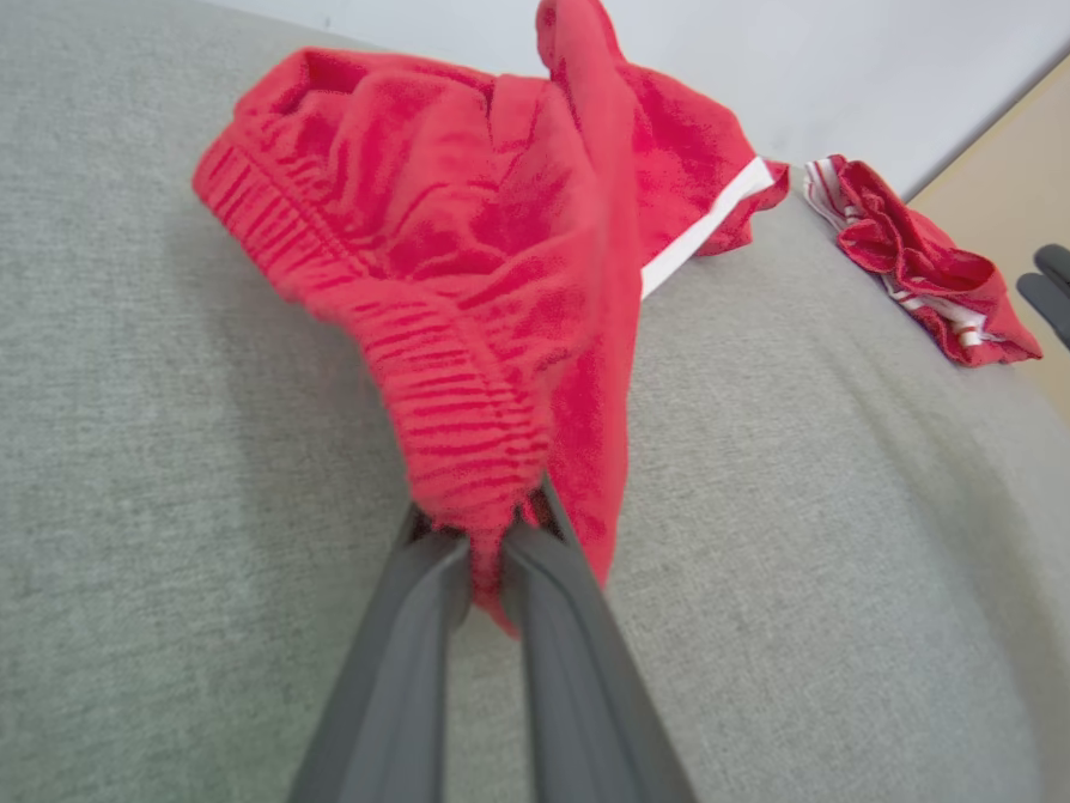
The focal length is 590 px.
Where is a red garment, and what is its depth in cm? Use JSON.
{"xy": [946, 283], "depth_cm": 37.3}
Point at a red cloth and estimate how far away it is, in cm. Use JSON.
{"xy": [377, 220], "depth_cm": 12.9}
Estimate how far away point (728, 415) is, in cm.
21.3
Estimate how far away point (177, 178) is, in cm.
16.9
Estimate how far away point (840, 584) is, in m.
0.189
